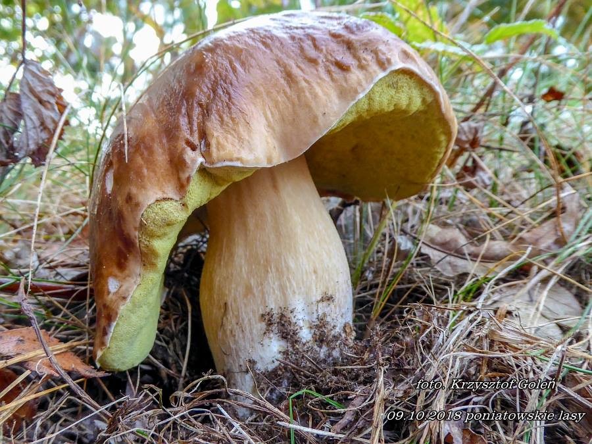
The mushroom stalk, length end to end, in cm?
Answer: 9.7 cm
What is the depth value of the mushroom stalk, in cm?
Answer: 21.4 cm
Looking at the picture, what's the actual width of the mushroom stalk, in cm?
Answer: 6.1 cm
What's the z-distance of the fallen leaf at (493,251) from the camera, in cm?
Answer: 26.0 cm
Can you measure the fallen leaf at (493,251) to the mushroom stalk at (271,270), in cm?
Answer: 12.0 cm
